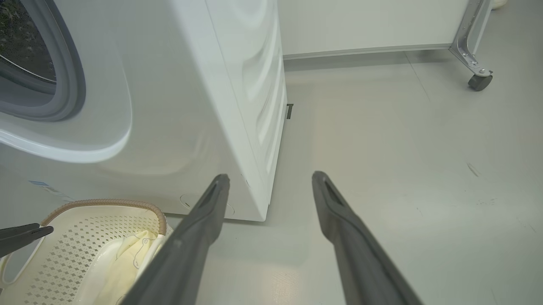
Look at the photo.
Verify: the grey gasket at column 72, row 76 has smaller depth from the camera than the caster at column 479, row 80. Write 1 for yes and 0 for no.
1

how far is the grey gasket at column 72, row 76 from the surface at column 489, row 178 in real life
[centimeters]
about 75.9cm

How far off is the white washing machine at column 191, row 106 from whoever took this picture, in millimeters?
about 220mm

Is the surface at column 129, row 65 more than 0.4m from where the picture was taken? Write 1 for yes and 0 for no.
0

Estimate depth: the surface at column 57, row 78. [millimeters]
about 238mm

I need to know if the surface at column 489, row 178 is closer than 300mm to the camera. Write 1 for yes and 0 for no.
0

